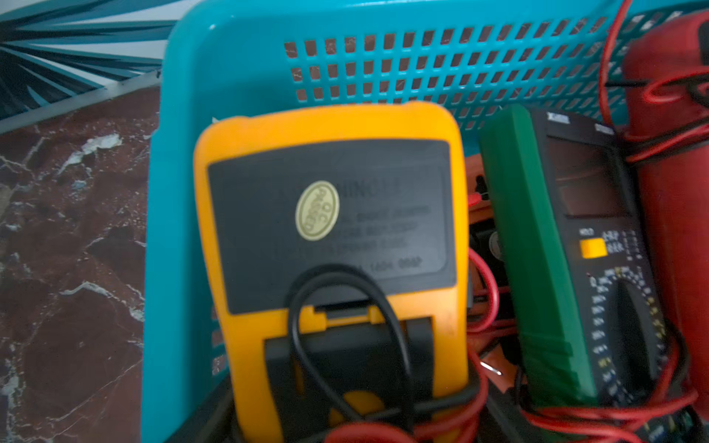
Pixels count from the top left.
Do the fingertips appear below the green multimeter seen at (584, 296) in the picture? yes
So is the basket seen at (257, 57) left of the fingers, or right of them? left
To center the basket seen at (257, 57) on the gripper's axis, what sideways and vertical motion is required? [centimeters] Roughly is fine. 5 cm to the left; 10 cm up
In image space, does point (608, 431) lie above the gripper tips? no
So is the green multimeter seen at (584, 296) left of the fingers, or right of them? right
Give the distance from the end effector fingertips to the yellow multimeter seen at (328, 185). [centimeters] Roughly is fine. 7 cm
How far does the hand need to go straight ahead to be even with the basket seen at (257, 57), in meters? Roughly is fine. 0.09 m
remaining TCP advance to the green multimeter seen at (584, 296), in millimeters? 14 mm
